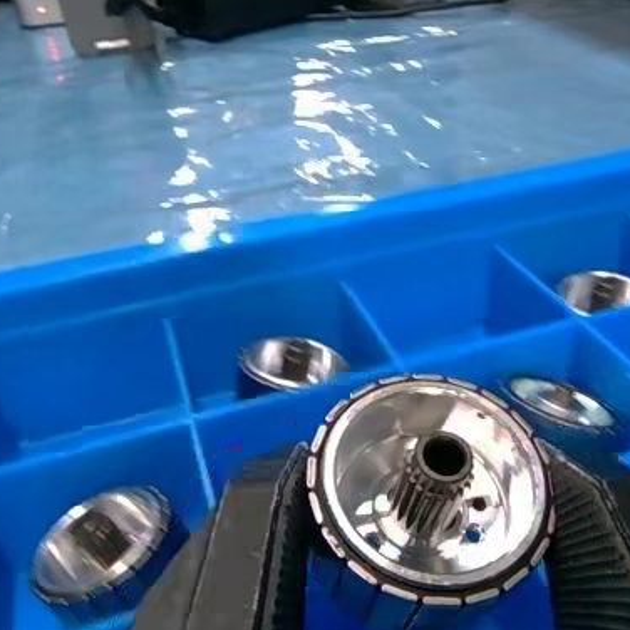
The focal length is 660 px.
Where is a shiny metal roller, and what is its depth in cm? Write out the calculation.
Pixel: (426, 478)
Opposite edges: (314, 515), (550, 496)
Apparent size = √((550 − 314)² + (515 − 496)²) = 237 px
Real size ≈ 3.3 cm
Depth = focal length × real size / apparent size = 660 × 3.3 / 237 = 9.2 cm
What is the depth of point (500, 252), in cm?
20.5
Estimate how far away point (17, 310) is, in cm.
17.1
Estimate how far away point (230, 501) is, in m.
0.082
